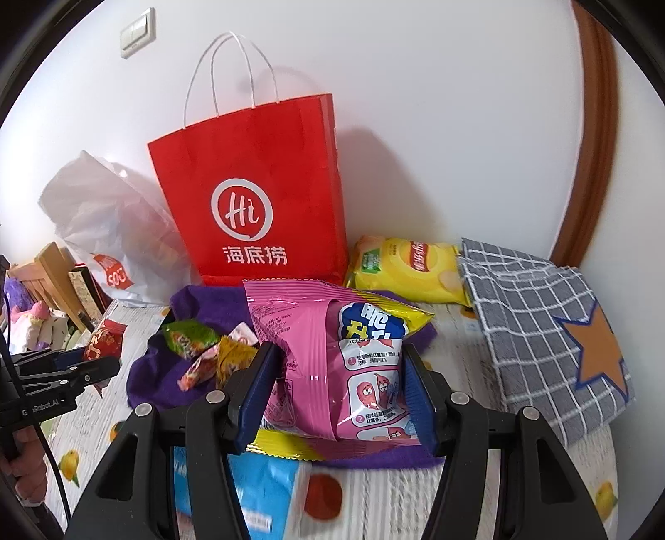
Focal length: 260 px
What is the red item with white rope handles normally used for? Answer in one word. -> Carrying
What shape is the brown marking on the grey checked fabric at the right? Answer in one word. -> Star
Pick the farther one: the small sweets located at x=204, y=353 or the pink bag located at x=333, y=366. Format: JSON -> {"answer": "small sweets"}
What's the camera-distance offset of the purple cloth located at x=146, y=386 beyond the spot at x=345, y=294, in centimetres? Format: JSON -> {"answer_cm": 12.1}
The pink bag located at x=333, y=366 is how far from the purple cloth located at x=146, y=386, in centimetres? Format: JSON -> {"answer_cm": 30.9}
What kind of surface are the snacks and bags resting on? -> They are on a table with a whitish covering, against a white wall.
